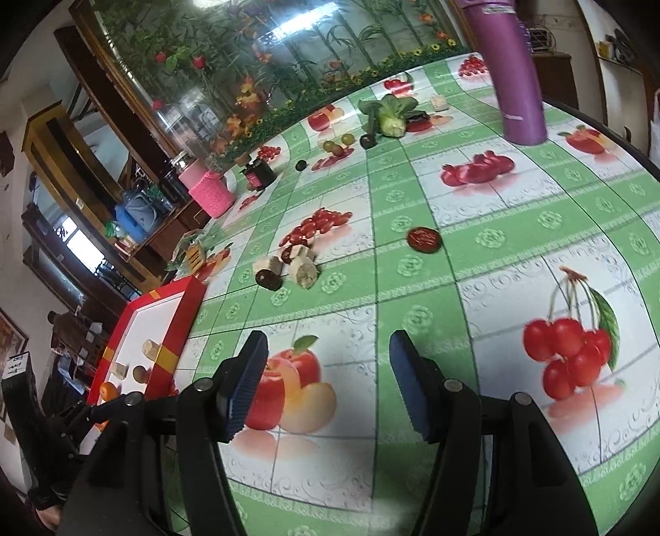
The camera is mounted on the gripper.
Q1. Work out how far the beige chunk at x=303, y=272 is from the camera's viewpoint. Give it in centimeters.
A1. 22

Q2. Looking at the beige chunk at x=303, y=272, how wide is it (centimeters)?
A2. 3

